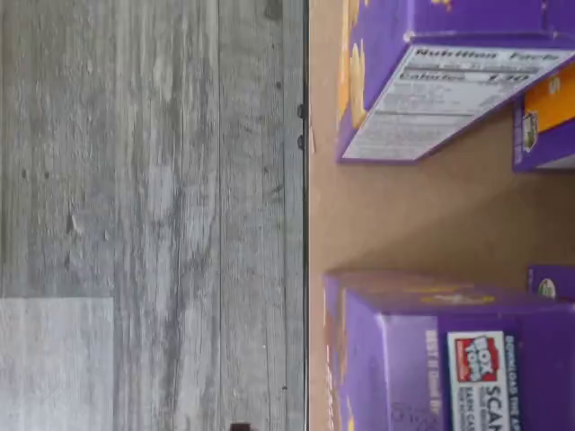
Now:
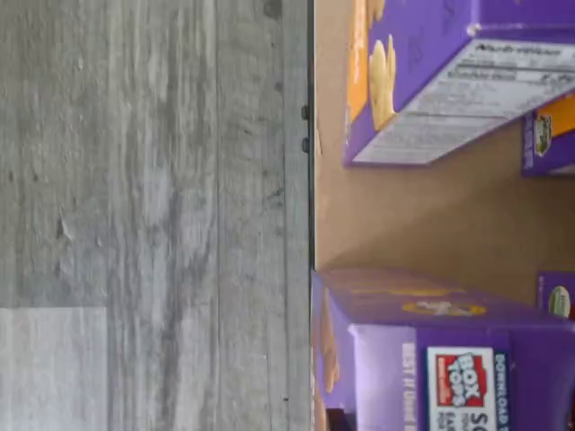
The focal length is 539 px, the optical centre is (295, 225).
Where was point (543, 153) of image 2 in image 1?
[530, 149]
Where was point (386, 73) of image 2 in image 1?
[359, 74]
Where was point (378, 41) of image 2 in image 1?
[355, 45]
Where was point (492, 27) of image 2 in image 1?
[426, 34]
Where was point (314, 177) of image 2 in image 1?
[307, 173]
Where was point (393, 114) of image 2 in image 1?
[364, 113]
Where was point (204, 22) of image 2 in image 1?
[207, 25]
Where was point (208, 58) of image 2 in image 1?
[211, 60]
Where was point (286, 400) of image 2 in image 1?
[284, 389]
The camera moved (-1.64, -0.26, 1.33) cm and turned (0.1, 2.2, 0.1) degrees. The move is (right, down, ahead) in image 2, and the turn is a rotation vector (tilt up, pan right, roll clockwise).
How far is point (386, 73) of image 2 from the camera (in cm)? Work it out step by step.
In image 1: (359, 74)
Lens distortion: small
Corrected for the turn = (359, 74) rotated by (-0.1, -2.2, -0.1) degrees = (338, 75)
Parallax in x = 338 − 386 = -48 px
Pixels from centre = 338 − 295 = 43 px
Depth = (focal length × move right − pixels from centre × move ahead) ÷ parallax = (539 × (-1.64) − 43 × 1.33) ÷ (-48) = (-883.96 − 57.19) ÷ (-48) = -941.15 ÷ (-48) = 19.6 cm
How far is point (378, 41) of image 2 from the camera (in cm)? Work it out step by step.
In image 1: (355, 45)
Lens distortion: small
Corrected for the turn = (355, 45) rotated by (-0.1, -2.2, -0.1) degrees = (334, 47)
Parallax in x = 334 − 378 = -44 px
Pixels from centre = 334 − 295 = 39 px
Depth = (focal length × move right − pixels from centre × move ahead) ÷ parallax = (539 × (-1.64) − 39 × 1.33) ÷ (-44) = (-883.96 − 51.87) ÷ (-44) = -935.83 ÷ (-44) = 21.3 cm
